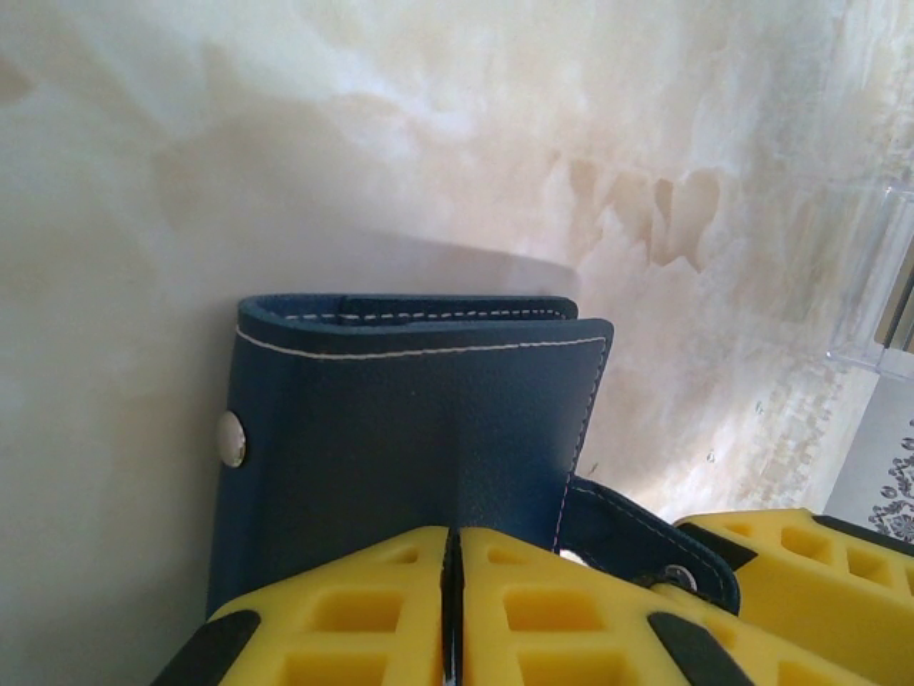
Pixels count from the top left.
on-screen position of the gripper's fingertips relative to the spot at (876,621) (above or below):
Above.
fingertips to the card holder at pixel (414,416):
3 cm.
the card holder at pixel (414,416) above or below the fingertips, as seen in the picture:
Above.
